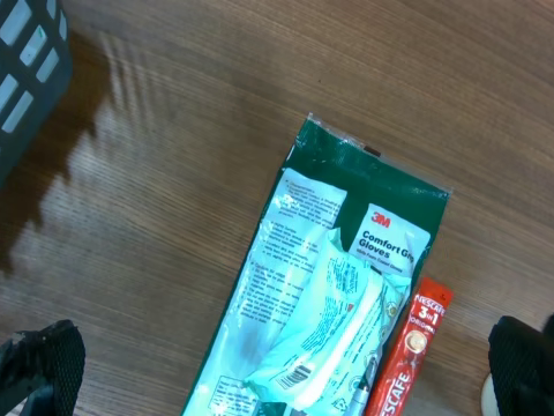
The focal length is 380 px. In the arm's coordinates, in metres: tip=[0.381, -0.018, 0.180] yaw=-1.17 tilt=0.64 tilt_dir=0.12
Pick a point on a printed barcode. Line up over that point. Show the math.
Printed barcode: at (290, 380)
Spot straight below the gripper: (244, 293)
Error right in the image ≈ 0.029 m
Error up in the image ≈ -0.054 m
Image right, in the arm's axes = (cos(yaw), sin(yaw)) = (cos(-1.17), sin(-1.17)) = (0.390, -0.921)
Image up, in the arm's axes = (-sin(yaw), cos(yaw)) = (0.921, 0.390)
Move = error right * image right + error up * image up = 0.029 * (0.390, -0.921) + (-0.054) * (0.921, 0.390) = (-0.038, -0.048) m
Target = tip + move = (0.381, -0.018) + (-0.038, -0.048) = (0.343, -0.066) m
Distance to move = sqrt((-0.038)^2 + (-0.048)^2) = 0.061 m
Lined up already (within 0.02 m)? 0.061 >= 0.02, so no
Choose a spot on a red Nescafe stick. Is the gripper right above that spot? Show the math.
Red Nescafe stick: at (431, 301)
Spot straight below the gripper: (244, 293)
Error right in the image ≈ 0.151 m
Error up in the image ≈ -0.008 m
Image right, in the arm's axes = (cos(yaw), sin(yaw)) = (cos(-1.17), sin(-1.17)) = (0.390, -0.921)
Image up, in the arm's axes = (-sin(yaw), cos(yaw)) = (0.921, 0.390)
Move = error right * image right + error up * image up = 0.151 * (0.390, -0.921) + (-0.008) * (0.921, 0.390) = (0.052, -0.142) m
Target = tip + move = (0.381, -0.018) + (0.052, -0.142) = (0.433, -0.160) m
Distance to move = sqrt(0.052^2 + (-0.142)^2) = 0.151 m
Lined up (within 0.02 m)? 0.151 >= 0.02, so no
